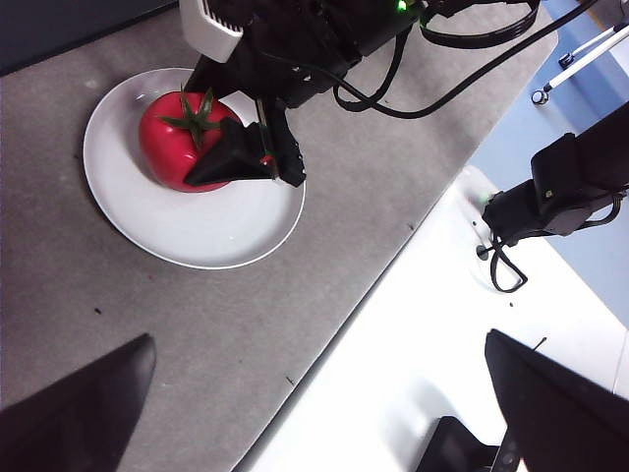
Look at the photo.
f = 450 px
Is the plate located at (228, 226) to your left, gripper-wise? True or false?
true

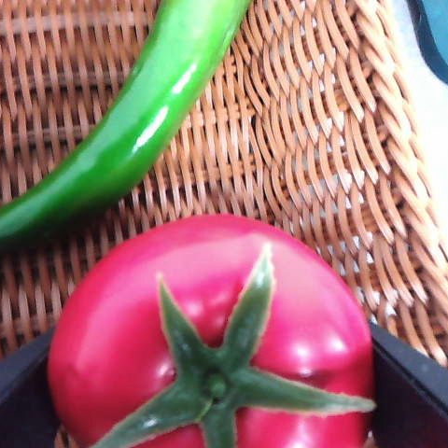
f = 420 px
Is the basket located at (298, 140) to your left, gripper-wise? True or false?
false

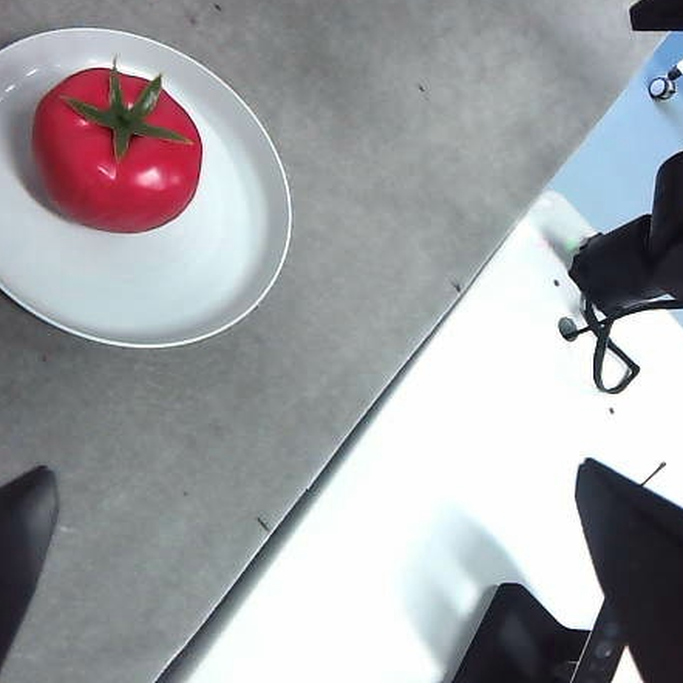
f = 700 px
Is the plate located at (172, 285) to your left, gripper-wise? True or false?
true

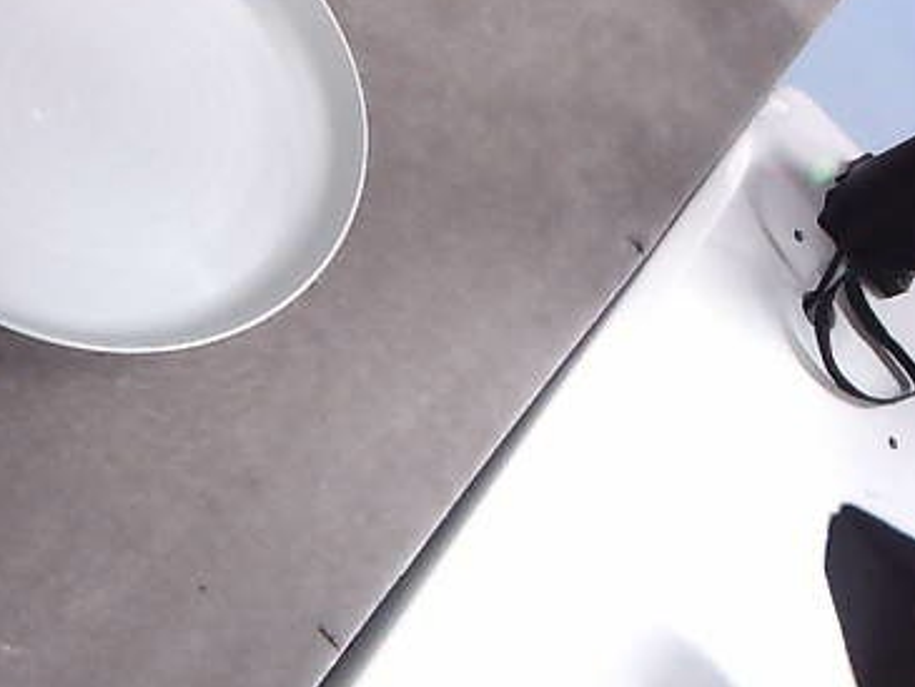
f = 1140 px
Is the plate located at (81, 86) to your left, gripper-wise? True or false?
true

